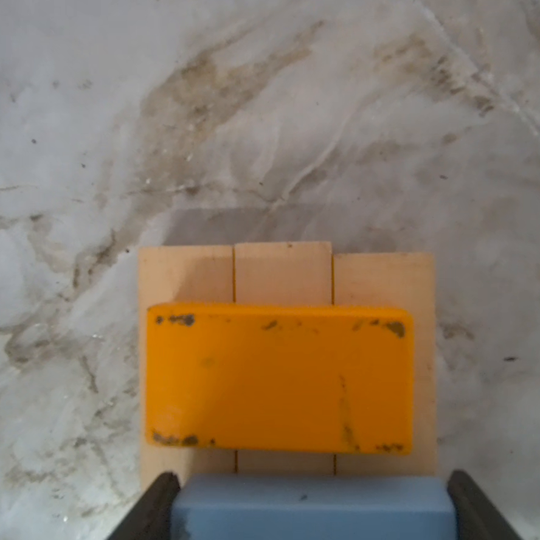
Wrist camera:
Compute the real length of the yellow-orange wooden block seen at (295,379). (in inches) -> 2.3 inches, roughly.
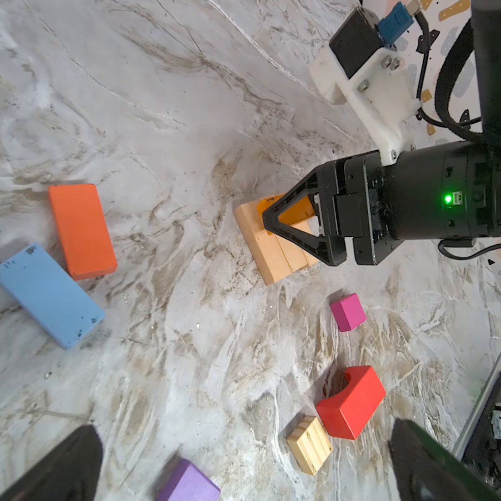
Compute the real length of the orange block seen at (91,259). (in inches) -> 2.5 inches, roughly.
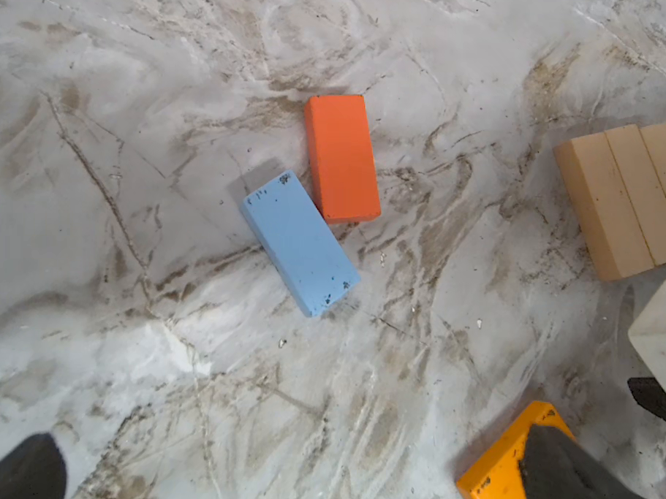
Compute the real length of the blue block seen at (292,231). (in inches) -> 2.4 inches, roughly.
